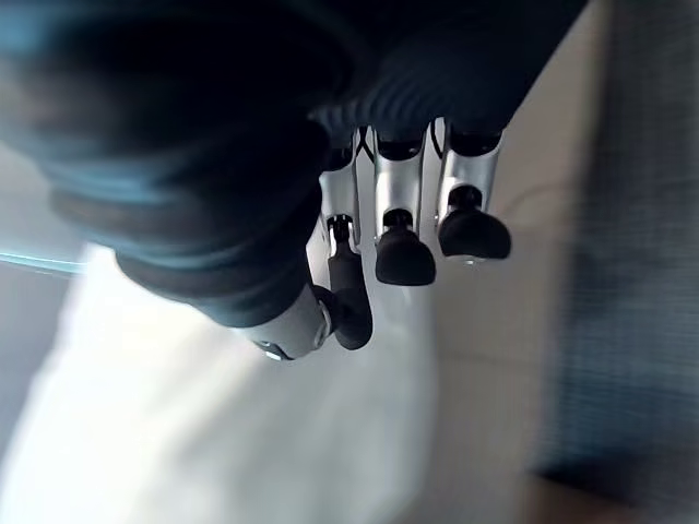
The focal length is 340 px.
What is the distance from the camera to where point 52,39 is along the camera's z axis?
0.044 m

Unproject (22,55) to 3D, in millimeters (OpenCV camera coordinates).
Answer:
(-41, -30, 45)

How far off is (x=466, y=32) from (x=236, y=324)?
9.1 centimetres

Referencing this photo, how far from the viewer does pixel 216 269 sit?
83mm

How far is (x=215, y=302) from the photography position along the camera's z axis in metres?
0.092

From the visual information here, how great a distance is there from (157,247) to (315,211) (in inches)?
1.48

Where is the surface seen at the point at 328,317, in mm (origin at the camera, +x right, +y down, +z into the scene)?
(-2, 15, 136)

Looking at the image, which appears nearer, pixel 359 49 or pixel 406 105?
pixel 359 49

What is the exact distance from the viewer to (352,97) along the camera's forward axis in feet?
0.244

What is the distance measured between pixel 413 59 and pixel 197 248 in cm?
6.1

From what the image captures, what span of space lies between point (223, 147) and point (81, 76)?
0.021 meters

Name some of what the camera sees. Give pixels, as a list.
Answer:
- quilt [197, 438]

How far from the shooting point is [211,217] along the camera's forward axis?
69mm

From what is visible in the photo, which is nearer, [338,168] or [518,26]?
[518,26]

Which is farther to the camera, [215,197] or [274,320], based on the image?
[274,320]

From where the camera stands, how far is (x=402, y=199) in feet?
0.486

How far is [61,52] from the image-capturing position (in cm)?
4.5

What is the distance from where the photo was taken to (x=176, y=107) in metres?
0.053
